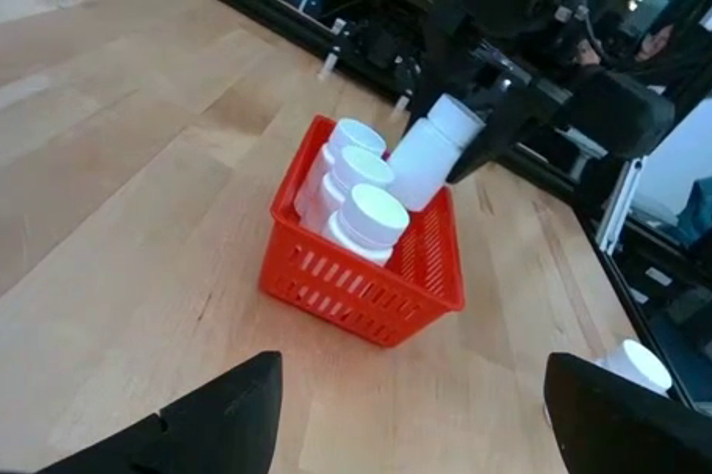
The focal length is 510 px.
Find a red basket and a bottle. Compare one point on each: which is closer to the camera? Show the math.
Red basket: pixel (382, 302), depth ≈ 28.5 cm
Bottle: pixel (440, 133), depth ≈ 31.8 cm
Depths: 28.5 < 31.8
Closer: red basket
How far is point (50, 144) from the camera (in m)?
0.294
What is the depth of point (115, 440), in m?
0.067
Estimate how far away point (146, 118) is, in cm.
36.6
